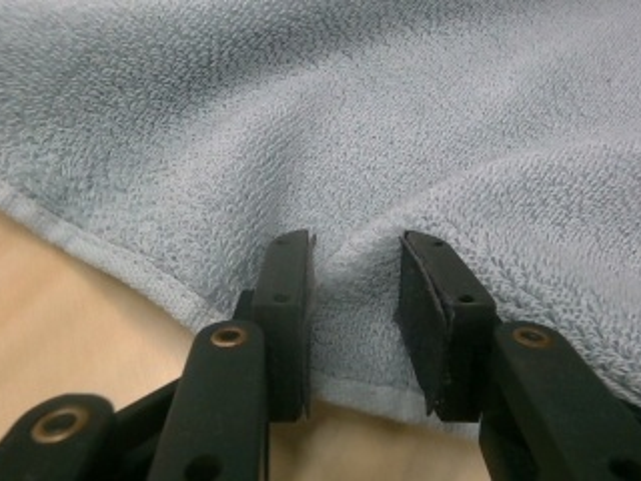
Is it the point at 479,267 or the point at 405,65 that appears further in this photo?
the point at 405,65

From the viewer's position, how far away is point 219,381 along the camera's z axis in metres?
0.062

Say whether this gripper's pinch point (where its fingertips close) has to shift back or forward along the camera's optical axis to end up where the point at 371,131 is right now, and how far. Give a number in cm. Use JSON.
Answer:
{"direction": "forward", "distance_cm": 3.2}

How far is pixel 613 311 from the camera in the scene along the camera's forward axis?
0.098m

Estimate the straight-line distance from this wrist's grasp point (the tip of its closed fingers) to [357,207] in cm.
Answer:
2.0

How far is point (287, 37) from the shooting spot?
15.1 centimetres

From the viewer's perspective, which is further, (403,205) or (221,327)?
(403,205)

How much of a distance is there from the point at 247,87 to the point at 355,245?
7.0 centimetres

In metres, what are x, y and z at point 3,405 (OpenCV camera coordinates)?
(-0.079, 0.041, 0.106)

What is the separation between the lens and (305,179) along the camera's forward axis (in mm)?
131

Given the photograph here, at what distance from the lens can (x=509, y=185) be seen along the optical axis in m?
0.124

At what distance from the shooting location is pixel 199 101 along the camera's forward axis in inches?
5.40

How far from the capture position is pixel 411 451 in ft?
0.304

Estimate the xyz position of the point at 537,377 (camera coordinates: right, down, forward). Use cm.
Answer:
(3.1, 2.0, 6.2)

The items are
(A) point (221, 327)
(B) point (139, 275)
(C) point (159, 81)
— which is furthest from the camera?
(C) point (159, 81)

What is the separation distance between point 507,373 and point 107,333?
0.100 meters

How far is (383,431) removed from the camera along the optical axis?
94mm

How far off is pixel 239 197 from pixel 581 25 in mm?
173

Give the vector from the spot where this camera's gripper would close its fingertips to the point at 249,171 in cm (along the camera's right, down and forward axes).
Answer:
(-2.8, -2.6, 0.5)

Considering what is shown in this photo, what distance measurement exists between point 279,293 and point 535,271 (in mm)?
64

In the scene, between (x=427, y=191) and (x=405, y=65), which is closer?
(x=427, y=191)

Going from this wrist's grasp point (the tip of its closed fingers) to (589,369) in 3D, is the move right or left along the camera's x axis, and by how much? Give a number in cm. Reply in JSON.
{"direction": "right", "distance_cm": 3.2}

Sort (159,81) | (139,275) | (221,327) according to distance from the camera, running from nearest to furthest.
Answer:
(221,327) → (139,275) → (159,81)

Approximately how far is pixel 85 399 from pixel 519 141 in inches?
5.62

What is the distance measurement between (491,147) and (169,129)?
0.336ft

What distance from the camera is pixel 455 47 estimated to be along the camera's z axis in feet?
0.565

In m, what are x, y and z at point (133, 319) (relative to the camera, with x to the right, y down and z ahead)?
(-0.042, 0.018, 0.097)
